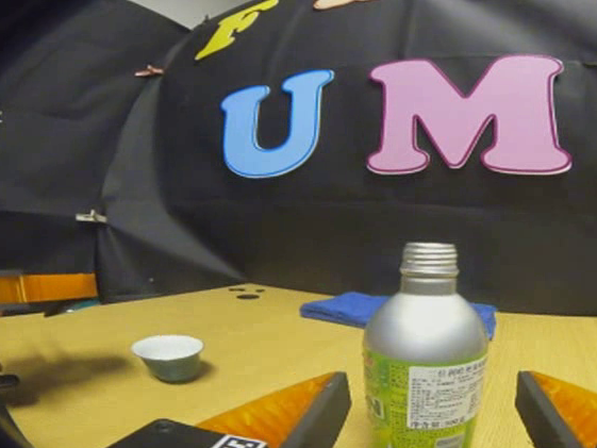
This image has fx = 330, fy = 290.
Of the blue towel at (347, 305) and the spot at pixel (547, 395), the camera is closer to the spot at pixel (547, 395).
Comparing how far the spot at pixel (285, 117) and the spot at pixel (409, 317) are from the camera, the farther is the spot at pixel (285, 117).
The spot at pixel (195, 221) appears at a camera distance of 83 centimetres.
